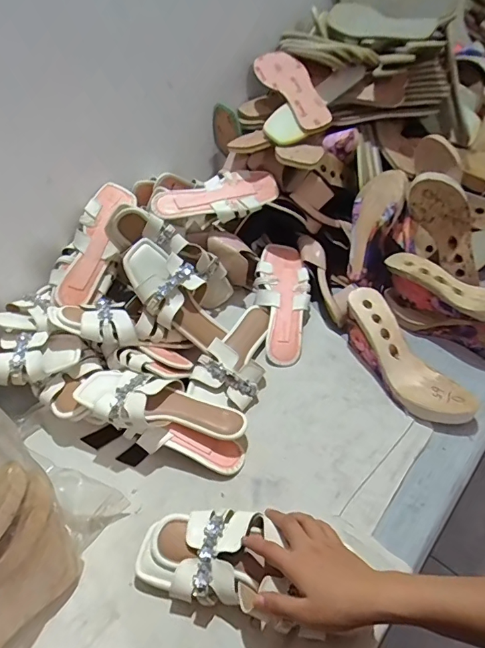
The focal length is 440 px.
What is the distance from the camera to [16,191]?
27.53 inches

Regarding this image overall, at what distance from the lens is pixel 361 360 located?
71.8 cm

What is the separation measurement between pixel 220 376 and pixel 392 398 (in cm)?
25.7

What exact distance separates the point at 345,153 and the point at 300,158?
0.536 ft

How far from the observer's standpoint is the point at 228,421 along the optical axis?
61.2cm

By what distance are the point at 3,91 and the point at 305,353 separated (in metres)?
0.602

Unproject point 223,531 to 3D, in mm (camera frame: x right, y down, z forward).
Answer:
(-21, 234, 498)

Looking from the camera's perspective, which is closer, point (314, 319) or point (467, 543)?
point (314, 319)

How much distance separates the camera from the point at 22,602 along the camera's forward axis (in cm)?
44.6

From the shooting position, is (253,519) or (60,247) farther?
(60,247)

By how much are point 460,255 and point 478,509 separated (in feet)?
2.697

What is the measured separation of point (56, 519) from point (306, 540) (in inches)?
10.54

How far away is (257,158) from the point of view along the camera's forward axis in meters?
0.844

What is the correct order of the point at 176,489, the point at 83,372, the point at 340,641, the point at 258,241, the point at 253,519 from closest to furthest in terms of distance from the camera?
the point at 340,641
the point at 253,519
the point at 176,489
the point at 83,372
the point at 258,241

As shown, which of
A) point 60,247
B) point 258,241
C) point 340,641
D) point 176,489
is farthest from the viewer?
point 258,241

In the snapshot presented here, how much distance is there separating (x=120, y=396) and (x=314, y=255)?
0.416 m

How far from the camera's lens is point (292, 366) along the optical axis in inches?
28.07

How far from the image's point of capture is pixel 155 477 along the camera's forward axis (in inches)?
23.25

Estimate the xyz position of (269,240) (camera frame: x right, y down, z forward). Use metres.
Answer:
(0.055, -0.170, 0.894)

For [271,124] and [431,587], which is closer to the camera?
[431,587]

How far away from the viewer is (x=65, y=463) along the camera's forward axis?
0.620m

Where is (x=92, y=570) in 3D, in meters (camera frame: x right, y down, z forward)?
(-0.175, 0.286, 0.510)

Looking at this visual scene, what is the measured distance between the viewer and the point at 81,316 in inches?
26.33
